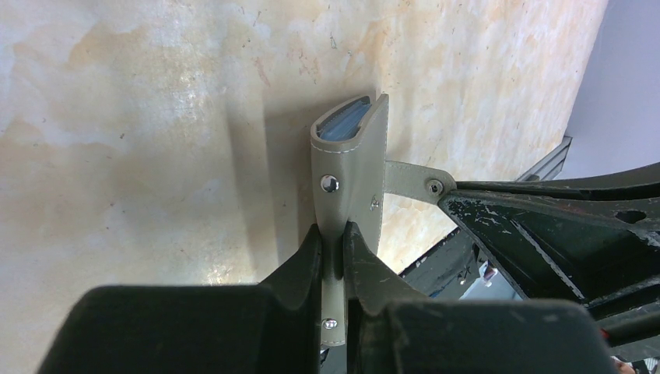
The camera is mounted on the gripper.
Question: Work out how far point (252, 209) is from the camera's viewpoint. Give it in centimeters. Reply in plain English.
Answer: About 14.5 centimetres from the camera.

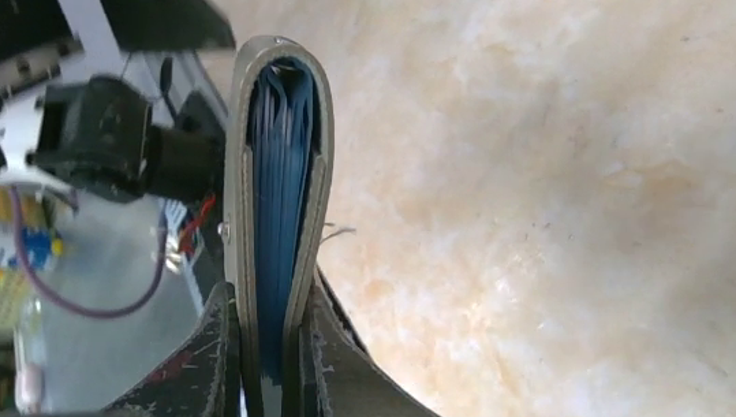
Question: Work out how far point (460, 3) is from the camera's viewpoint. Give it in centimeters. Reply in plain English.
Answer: About 35.9 centimetres from the camera.

